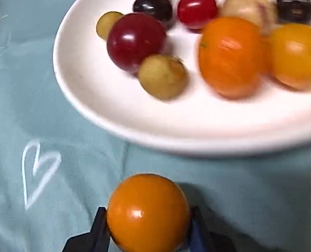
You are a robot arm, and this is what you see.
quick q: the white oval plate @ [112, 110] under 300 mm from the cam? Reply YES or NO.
YES
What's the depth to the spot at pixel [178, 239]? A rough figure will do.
Maybe 99 mm.
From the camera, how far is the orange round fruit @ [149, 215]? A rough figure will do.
I'd estimate 95 mm.
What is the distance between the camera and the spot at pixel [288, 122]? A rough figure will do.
It's 125 mm away.
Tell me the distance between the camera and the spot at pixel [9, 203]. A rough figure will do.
The depth is 169 mm.
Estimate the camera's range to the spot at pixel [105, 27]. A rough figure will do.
I'd say 196 mm.
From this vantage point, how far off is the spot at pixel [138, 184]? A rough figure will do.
Estimated at 104 mm.
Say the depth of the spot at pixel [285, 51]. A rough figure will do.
It's roughly 123 mm from the lens.
